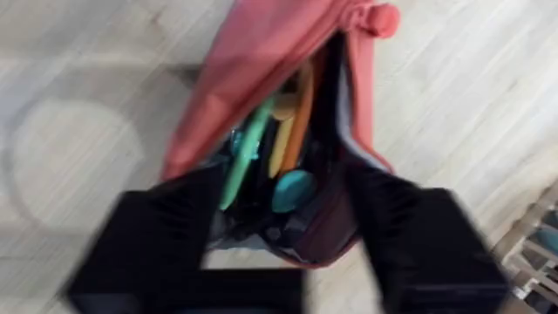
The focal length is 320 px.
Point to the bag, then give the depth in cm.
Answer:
(261, 60), 17.3 cm

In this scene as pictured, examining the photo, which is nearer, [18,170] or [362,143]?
[362,143]

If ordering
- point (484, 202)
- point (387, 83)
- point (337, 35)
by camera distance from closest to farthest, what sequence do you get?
point (337, 35) → point (387, 83) → point (484, 202)

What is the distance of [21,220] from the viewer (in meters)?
0.23

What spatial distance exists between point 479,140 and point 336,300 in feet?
0.71

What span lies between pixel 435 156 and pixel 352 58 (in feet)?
0.62

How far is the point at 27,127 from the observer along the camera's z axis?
8.40 inches

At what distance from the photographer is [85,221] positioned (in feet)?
0.79

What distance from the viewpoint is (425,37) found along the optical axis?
27.1 cm

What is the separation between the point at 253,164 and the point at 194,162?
0.179 ft

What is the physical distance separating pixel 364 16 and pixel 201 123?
4.12 inches

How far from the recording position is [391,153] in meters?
0.30

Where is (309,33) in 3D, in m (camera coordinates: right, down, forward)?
(0.014, -0.062, 0.166)

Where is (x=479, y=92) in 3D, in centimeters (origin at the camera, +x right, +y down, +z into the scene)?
(18.6, -5.7, 30.2)

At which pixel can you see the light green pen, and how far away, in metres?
[248,153], 0.224 metres

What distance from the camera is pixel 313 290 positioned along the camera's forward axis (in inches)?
12.48

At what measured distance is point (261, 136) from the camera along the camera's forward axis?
0.23 metres

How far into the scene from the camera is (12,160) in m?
0.22

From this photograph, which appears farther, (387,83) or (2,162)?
(387,83)
